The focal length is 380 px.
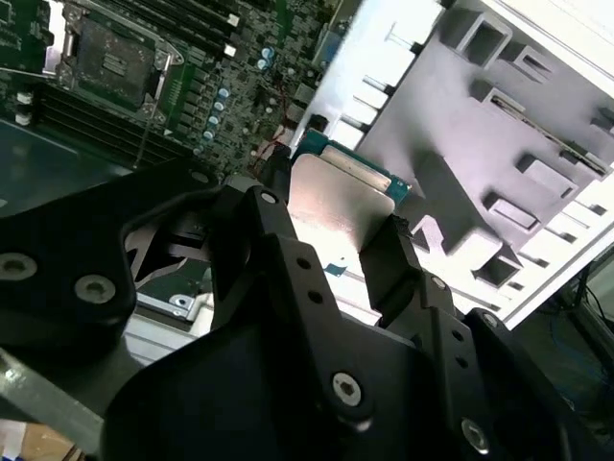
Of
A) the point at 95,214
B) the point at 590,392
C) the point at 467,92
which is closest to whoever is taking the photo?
the point at 95,214

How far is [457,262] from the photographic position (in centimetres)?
26.0

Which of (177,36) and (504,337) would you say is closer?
(504,337)

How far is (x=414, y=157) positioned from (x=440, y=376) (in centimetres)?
31.6

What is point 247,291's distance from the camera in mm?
89

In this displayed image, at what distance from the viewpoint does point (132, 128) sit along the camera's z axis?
34.4 cm

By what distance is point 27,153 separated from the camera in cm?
32.4

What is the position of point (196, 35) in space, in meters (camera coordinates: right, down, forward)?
(-0.087, -0.154, 0.301)

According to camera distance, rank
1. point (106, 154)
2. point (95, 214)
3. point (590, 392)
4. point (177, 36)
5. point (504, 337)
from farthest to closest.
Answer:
1. point (590, 392)
2. point (106, 154)
3. point (177, 36)
4. point (504, 337)
5. point (95, 214)

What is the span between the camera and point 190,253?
4.12 inches

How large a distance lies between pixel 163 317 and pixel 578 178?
39.9 centimetres

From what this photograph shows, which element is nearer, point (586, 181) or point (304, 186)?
point (304, 186)

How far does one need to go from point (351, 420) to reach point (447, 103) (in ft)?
1.107

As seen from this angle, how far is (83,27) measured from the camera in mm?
299

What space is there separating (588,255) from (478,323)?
1.379ft

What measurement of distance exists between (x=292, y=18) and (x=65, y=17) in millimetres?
177

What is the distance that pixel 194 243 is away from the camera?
0.343ft

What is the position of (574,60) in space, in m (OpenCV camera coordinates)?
(0.225, -0.140, 0.315)

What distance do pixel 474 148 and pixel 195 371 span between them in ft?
1.187

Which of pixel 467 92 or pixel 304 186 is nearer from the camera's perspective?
pixel 304 186

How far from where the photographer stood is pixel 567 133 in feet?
1.144

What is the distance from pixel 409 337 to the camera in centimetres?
10.0

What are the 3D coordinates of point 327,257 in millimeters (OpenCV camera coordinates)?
(9, 12, 157)
